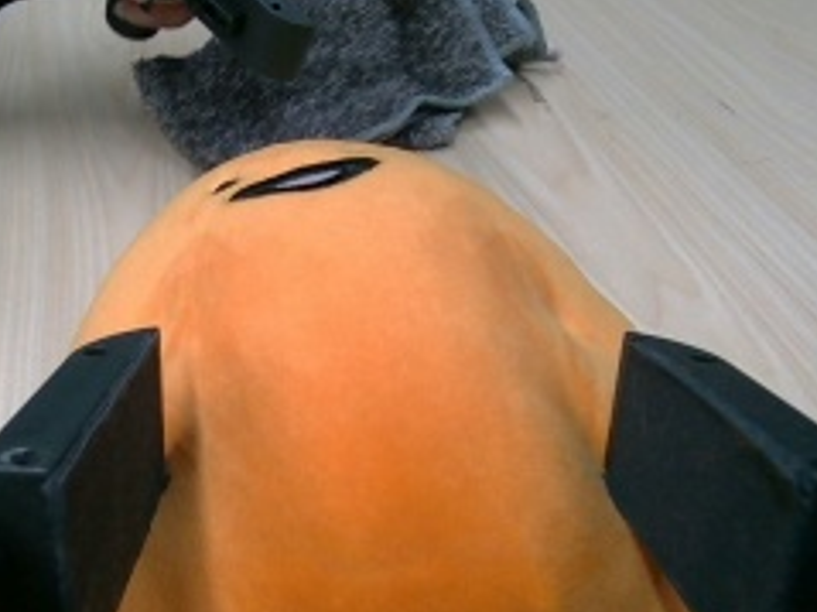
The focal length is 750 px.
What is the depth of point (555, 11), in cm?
42.2
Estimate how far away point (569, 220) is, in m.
0.286
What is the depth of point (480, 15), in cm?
34.0
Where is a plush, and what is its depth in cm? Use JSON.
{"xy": [398, 582], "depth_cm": 8.2}
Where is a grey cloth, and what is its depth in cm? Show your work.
Pixel: (422, 42)
Opposite edges: (163, 126), (539, 22)
Size in pixels = √((539 − 163)² + (126 − 22)²) = 390 px
True size ≈ 17.9 cm
Distance from the camera = focal length × true size ÷ size in pixels = 750 × 17.9 ÷ 390 = 34.4 cm
